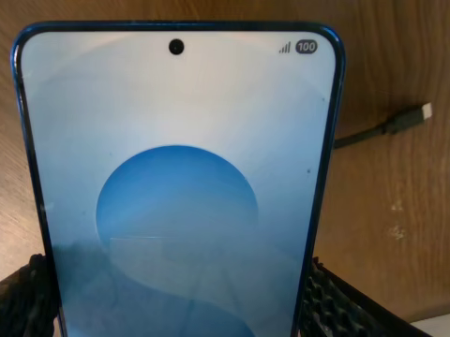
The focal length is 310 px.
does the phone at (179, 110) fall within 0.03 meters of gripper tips No.
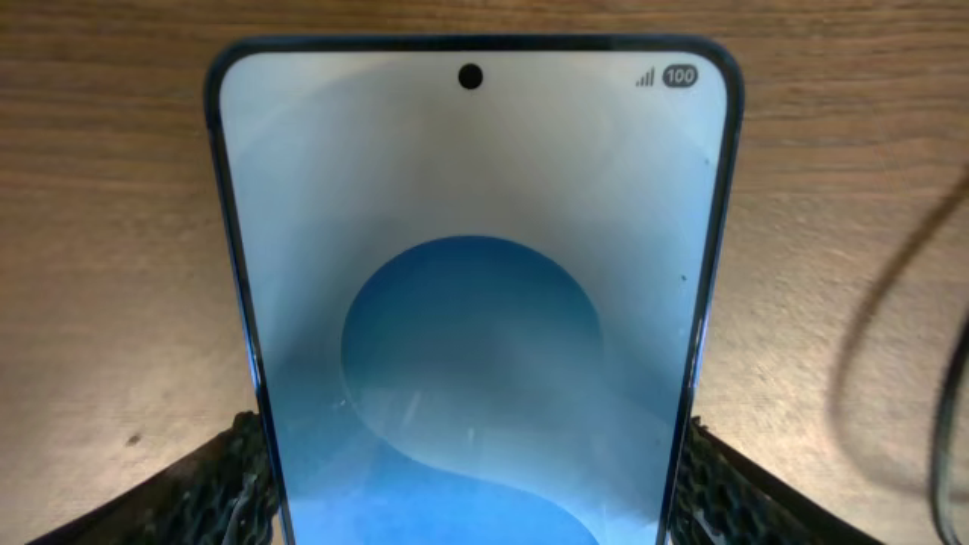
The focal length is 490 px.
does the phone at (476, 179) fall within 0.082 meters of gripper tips Yes.
